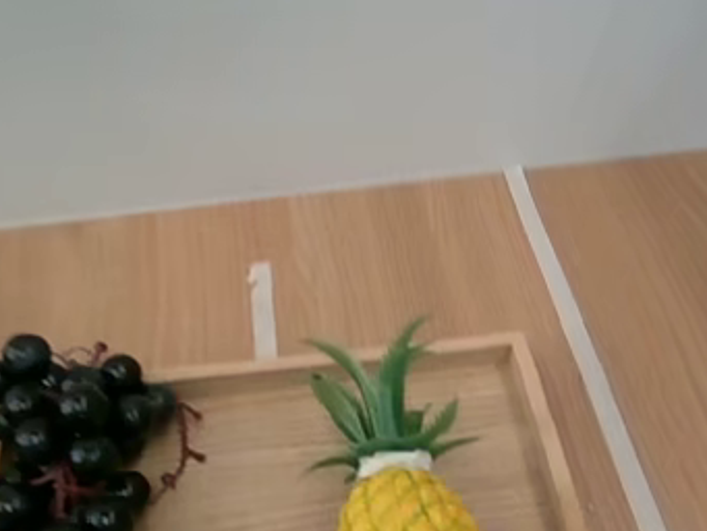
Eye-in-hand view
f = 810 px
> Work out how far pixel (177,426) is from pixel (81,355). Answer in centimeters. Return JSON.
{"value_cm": 9.3}
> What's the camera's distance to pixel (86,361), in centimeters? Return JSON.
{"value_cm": 47.3}
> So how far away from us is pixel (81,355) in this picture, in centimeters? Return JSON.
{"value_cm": 47.8}
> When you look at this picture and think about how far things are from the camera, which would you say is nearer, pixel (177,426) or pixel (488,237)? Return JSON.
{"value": "pixel (177,426)"}
